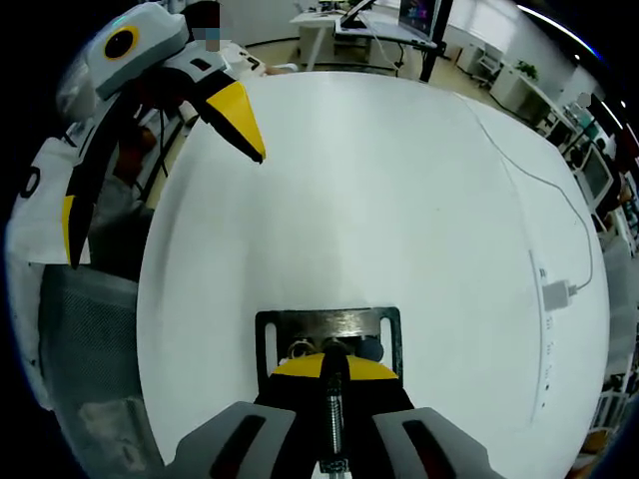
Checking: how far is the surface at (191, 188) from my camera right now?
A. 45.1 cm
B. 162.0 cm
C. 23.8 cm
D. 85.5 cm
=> C.
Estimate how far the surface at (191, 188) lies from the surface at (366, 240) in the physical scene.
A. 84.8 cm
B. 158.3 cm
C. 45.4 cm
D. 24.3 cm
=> D.
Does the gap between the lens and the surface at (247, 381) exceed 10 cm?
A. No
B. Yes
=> B.
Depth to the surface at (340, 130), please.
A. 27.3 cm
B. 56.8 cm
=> A.
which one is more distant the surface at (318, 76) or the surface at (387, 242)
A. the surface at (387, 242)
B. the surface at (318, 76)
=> B.
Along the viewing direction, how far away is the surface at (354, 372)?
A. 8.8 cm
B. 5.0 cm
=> A.
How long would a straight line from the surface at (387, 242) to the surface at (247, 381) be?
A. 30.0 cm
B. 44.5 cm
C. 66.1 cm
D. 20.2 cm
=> D.
